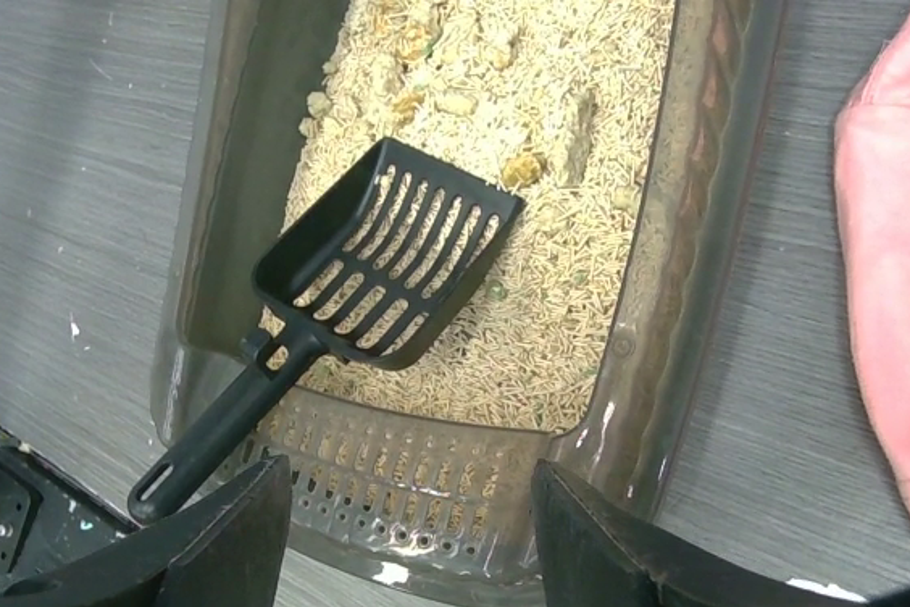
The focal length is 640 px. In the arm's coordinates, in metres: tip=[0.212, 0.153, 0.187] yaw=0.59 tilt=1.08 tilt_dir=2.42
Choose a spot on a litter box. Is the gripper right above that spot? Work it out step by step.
Litter box: at (412, 504)
Going straight down, the gripper lands at: (572, 479)
Offset right in the image ~ -0.048 m
Offset up in the image ~ -0.011 m
Image right, in the arm's axes = (cos(yaw), sin(yaw)) = (cos(0.59), sin(0.59)) = (0.831, 0.556)
Image up, in the arm's axes = (-sin(yaw), cos(yaw)) = (-0.556, 0.831)
Move = offset right * image right + offset up * image up = -0.048 * (0.831, 0.556) + (-0.011) * (-0.556, 0.831) = (-0.034, -0.036) m
Target = tip + move = (0.212, 0.153) + (-0.034, -0.036) = (0.178, 0.117) m
Length of the move = sqrt((-0.034)**2 + (-0.036)**2) = 0.050 m
Lined up (within 0.02 m)? 0.050 >= 0.02, so no
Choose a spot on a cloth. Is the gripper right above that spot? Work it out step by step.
Cloth: at (891, 120)
Going straight down, the gripper lands at: (572, 479)
Offset right in the image ~ 0.136 m
Offset up in the image ~ 0.140 m
Image right, in the arm's axes = (cos(yaw), sin(yaw)) = (cos(0.59), sin(0.59)) = (0.831, 0.556)
Image up, in the arm's axes = (-sin(yaw), cos(yaw)) = (-0.556, 0.831)
Move = offset right * image right + offset up * image up = 0.136 * (0.831, 0.556) + 0.140 * (-0.556, 0.831) = (0.035, 0.192) m
Target = tip + move = (0.212, 0.153) + (0.035, 0.192) = (0.247, 0.345) m
Length of the move = sqrt(0.035**2 + 0.192**2) = 0.195 m
Lined up (within 0.02 m)? 0.195 >= 0.02, so no
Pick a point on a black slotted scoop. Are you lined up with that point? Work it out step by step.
Black slotted scoop: at (371, 273)
Going straight down, the gripper lands at: (572, 479)
Offset right in the image ~ -0.095 m
Offset up in the image ~ 0.107 m
Image right, in the arm's axes = (cos(yaw), sin(yaw)) = (cos(0.59), sin(0.59)) = (0.831, 0.556)
Image up, in the arm's axes = (-sin(yaw), cos(yaw)) = (-0.556, 0.831)
Move = offset right * image right + offset up * image up = -0.095 * (0.831, 0.556) + 0.107 * (-0.556, 0.831) = (-0.138, 0.036) m
Target = tip + move = (0.212, 0.153) + (-0.138, 0.036) = (0.074, 0.189) m
Length of the move = sqrt((-0.138)**2 + 0.036**2) = 0.143 m
Lined up (within 0.02 m)? 0.143 >= 0.02, so no
